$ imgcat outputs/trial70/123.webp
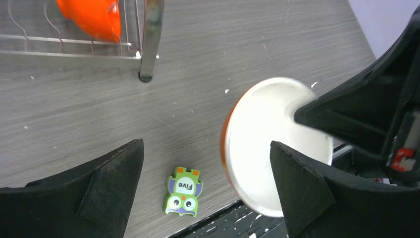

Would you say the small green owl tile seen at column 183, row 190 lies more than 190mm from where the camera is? yes
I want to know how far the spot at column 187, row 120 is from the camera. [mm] around 371mm
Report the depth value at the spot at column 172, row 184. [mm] around 318mm
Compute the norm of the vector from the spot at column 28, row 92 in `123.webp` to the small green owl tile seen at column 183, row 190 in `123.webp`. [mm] around 262mm
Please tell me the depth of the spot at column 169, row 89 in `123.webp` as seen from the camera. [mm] around 373mm
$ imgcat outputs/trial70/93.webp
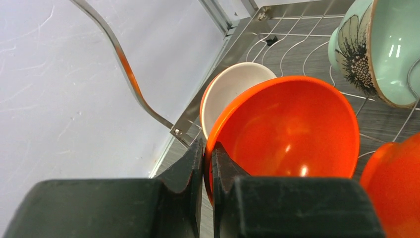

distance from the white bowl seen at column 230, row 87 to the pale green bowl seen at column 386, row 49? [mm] around 165mm
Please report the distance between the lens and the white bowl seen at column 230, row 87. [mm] around 257mm
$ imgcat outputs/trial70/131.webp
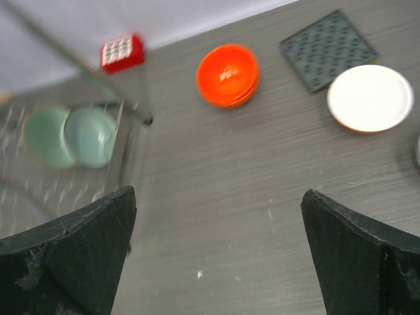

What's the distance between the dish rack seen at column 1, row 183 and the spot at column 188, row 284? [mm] around 518mm
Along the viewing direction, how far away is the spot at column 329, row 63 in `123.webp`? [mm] around 541mm
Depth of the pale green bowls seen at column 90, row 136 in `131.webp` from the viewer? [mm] around 554mm
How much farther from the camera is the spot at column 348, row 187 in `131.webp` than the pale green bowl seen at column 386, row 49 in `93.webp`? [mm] 226mm
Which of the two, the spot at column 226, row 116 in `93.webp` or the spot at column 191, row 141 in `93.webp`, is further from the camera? the spot at column 191, row 141 in `93.webp`
